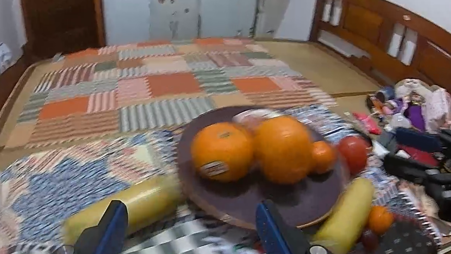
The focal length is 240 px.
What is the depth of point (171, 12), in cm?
152.8
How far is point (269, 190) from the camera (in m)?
0.232
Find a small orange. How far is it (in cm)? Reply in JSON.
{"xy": [380, 219], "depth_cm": 17.7}
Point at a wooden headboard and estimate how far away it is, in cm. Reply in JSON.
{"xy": [382, 28], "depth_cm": 91.6}
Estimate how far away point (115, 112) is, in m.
0.678
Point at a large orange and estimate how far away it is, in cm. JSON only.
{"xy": [221, 149], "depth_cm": 21.3}
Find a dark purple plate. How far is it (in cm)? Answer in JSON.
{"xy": [307, 201], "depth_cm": 21.4}
